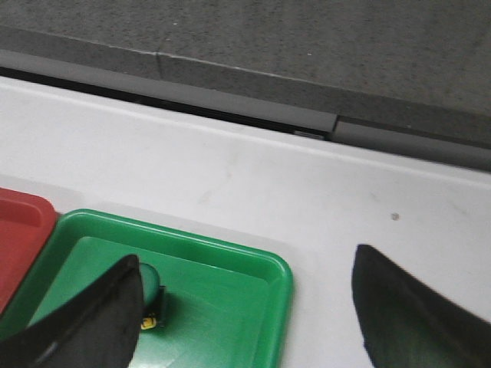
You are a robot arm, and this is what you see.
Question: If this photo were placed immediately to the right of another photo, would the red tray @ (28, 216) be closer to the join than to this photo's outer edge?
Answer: yes

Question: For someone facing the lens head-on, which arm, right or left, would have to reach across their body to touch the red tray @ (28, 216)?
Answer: left

